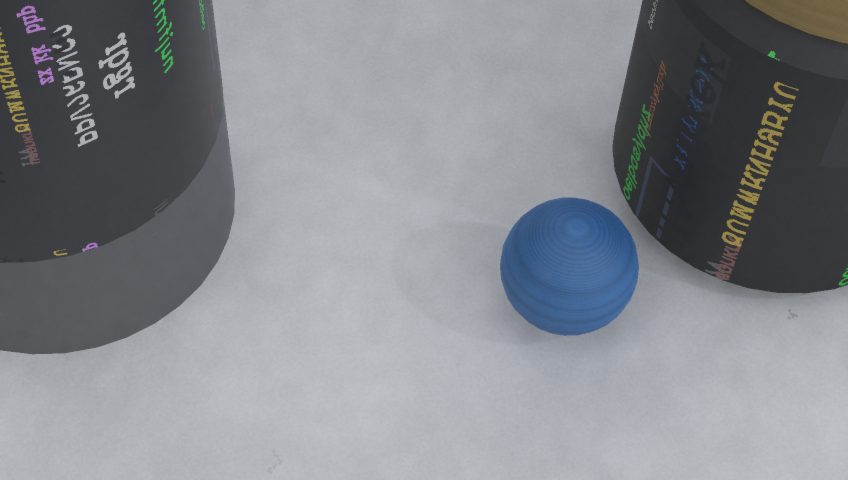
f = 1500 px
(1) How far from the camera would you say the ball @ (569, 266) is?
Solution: 13.5in from the camera.
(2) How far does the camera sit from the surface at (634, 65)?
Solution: It's 14.2in away.
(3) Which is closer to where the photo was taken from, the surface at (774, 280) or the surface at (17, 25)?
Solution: The surface at (17, 25) is nearer the lens.
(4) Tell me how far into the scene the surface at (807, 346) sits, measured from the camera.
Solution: Somewhere near 14.5in.
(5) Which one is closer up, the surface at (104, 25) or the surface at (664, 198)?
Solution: Should be the surface at (104, 25).
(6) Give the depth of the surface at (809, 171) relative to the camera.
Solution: I'd say 13.0in.
